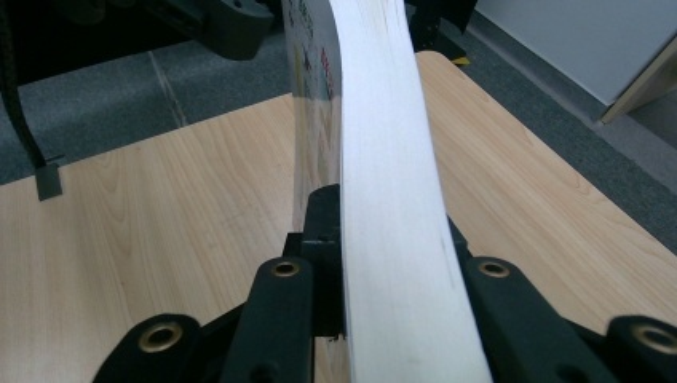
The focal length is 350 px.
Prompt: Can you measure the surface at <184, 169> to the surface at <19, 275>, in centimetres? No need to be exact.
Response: I get 17 cm.

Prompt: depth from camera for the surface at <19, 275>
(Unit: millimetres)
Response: Somewhere near 303 mm.

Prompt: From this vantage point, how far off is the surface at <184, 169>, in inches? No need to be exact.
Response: Its depth is about 15 in.

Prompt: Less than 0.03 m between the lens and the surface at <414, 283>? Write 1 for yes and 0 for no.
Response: 0

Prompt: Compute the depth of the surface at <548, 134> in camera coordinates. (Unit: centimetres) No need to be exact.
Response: Its depth is about 128 cm.

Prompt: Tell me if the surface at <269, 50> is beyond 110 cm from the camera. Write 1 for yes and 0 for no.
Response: 1

